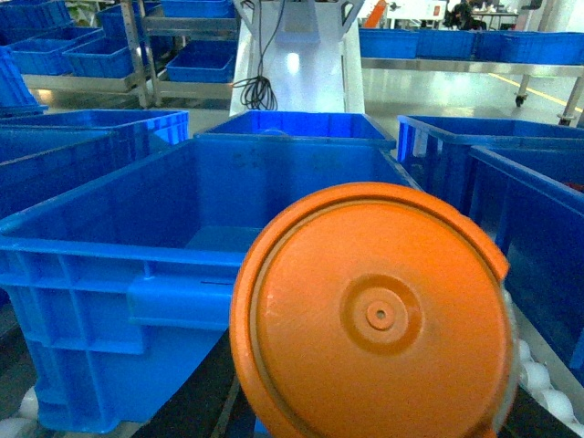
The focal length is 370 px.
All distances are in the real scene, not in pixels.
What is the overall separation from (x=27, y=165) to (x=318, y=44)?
3.336 ft

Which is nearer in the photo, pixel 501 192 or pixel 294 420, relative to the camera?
pixel 294 420

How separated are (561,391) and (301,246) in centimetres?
39.6

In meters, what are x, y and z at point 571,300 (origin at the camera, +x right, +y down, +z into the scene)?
(0.272, 0.073, 0.361)

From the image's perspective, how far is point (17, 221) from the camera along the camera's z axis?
0.255 metres

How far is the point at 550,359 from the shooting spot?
397 millimetres

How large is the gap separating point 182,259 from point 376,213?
0.558ft

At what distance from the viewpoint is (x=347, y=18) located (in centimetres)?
115.8

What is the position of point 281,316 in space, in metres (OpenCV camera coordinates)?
(-0.003, 0.015, 0.063)

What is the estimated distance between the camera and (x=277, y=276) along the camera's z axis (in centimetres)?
6.2

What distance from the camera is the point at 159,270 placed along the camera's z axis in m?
0.221

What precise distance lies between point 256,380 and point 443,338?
0.033 meters

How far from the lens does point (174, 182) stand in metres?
0.530

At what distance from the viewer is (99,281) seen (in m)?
0.229

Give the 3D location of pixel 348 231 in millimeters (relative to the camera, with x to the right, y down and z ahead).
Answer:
(8, 1, 62)

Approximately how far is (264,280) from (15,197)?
1.602ft

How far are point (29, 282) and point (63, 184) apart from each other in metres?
0.337

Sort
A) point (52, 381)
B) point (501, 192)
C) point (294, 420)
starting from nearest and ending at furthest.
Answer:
point (294, 420) → point (52, 381) → point (501, 192)

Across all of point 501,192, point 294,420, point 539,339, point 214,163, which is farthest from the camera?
point 214,163

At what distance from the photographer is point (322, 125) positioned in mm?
1041

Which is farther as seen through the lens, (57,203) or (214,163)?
(214,163)

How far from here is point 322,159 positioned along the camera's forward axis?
0.604 metres

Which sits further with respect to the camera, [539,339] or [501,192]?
[501,192]
